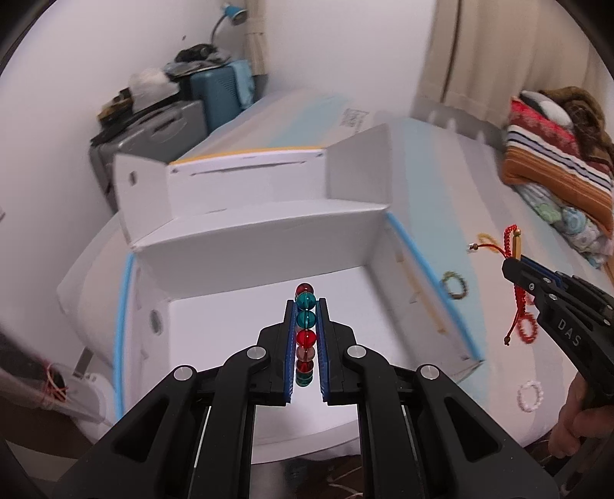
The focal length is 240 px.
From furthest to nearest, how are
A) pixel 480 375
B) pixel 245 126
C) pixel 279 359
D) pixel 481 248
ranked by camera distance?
1. pixel 245 126
2. pixel 481 248
3. pixel 480 375
4. pixel 279 359

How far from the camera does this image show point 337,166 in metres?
0.443

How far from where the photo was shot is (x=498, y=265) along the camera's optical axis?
408 millimetres

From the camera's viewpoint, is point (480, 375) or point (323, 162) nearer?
point (480, 375)

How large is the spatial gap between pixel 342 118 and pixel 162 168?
796mm

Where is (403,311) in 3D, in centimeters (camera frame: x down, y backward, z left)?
(8.0, -29.8, -13.5)

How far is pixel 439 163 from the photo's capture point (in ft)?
2.384

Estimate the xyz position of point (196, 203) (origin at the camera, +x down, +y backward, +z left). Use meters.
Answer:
(-0.100, -0.439, 0.222)

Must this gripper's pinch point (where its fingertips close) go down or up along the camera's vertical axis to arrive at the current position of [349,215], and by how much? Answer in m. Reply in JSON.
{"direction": "up", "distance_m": 0.082}

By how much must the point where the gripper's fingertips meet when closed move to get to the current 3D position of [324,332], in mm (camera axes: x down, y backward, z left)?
(-2, 39, -8)

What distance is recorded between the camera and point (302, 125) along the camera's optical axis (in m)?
0.825

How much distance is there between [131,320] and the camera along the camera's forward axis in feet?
0.616

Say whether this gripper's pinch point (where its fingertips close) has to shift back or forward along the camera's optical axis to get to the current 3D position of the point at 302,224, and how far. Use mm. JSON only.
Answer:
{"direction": "forward", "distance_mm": 152}

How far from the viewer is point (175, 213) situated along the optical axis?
16.94 inches

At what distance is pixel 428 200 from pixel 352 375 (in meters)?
0.602

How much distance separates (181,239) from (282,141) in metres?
0.596

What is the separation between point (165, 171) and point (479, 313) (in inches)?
25.68

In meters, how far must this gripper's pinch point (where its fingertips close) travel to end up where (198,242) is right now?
0.181

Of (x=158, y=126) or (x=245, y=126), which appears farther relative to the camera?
(x=245, y=126)

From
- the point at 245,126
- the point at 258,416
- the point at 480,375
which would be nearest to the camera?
the point at 258,416

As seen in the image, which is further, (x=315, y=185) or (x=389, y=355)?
(x=315, y=185)

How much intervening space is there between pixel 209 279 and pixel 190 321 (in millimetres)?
70

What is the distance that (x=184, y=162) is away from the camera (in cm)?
40.8

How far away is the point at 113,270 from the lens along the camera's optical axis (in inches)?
12.93

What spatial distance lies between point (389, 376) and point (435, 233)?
1.584ft

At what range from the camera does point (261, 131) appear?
768 mm

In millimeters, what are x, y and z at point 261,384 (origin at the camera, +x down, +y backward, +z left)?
(42, -66, 14)
